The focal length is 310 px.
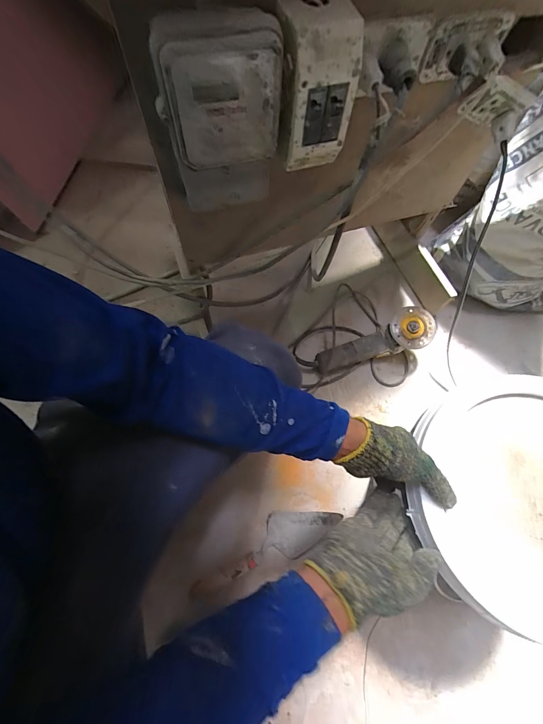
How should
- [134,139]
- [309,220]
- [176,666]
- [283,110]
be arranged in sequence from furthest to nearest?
[134,139], [309,220], [283,110], [176,666]

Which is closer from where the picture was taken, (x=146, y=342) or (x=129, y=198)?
(x=146, y=342)

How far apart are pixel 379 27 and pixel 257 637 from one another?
24.35 inches

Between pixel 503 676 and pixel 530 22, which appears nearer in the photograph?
pixel 530 22

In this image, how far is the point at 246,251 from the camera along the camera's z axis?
0.596 metres

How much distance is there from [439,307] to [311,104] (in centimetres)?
63.0

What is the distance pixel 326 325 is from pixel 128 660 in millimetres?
713

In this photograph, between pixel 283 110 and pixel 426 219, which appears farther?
pixel 426 219

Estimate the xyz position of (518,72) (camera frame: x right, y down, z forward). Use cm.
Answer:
(36.3, -42.3, 45.7)

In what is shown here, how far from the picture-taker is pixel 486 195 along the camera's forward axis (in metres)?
0.660

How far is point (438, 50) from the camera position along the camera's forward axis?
1.279ft

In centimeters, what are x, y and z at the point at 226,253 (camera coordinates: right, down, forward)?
(-8.3, -20.2, 58.9)

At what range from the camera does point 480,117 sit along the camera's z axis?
1.538 feet

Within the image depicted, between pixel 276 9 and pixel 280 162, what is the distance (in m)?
0.124

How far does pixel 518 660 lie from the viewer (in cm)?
55.7

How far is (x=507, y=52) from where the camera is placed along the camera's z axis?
426 mm

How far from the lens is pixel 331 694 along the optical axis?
0.548 meters

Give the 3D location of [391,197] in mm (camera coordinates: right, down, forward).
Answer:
(237, -320, 611)

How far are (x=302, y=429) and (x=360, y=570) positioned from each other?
14.9 cm

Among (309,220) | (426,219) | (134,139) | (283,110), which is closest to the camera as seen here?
(283,110)

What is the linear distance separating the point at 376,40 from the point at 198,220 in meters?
0.307

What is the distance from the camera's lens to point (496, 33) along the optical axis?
1.287ft

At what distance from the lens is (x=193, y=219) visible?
50.0 cm
